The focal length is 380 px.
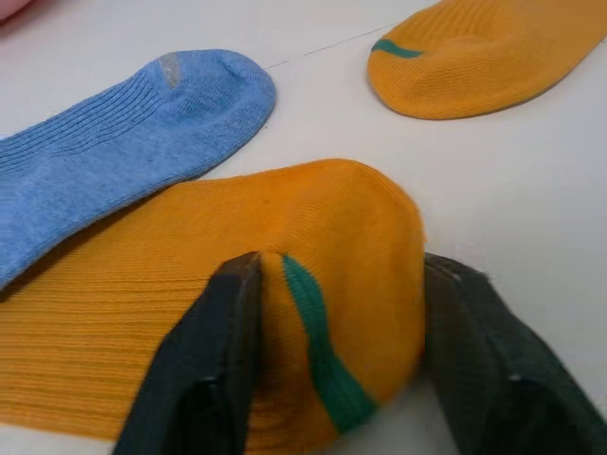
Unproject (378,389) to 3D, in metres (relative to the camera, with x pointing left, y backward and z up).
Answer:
(-0.016, -0.076, -0.033)

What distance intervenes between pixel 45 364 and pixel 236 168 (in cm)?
8.8

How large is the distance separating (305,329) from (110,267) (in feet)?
0.229

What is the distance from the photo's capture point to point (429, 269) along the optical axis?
8.5cm

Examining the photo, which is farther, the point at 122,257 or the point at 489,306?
the point at 122,257

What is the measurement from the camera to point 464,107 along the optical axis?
0.136m

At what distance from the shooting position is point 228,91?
0.168 meters

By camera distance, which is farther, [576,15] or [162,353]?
[576,15]

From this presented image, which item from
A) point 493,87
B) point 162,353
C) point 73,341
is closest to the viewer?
point 162,353

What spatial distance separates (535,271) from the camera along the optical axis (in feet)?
0.317

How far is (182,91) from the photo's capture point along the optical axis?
0.552 feet

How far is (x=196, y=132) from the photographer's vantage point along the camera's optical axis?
157mm

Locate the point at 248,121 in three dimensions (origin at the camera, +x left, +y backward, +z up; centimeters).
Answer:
(2.2, -15.5, 4.3)

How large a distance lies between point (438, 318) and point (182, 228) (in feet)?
0.265

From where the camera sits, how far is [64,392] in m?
0.094

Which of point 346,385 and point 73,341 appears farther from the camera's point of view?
point 73,341

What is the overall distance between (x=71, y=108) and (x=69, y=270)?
99 millimetres

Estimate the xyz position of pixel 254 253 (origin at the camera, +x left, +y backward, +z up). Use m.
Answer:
(0.012, -0.093, -0.007)

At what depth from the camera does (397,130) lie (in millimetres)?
141

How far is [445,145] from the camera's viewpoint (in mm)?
132

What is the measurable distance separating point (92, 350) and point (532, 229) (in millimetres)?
124

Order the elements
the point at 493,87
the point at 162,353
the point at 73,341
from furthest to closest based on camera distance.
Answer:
the point at 493,87
the point at 73,341
the point at 162,353

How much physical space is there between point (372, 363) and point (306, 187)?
5.2cm
